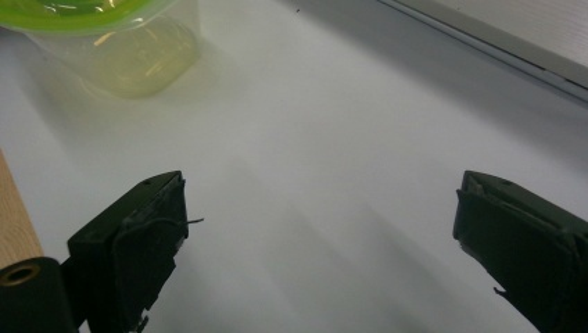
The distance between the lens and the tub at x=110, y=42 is 20.9 cm.
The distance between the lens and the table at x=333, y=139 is 15.5 cm.
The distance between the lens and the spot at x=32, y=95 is 18.8 cm.
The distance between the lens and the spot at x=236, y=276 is 12.5 cm.
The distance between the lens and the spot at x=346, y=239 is 12.9 cm.
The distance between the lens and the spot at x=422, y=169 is 14.2 cm.
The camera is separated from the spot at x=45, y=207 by 14.8 cm.
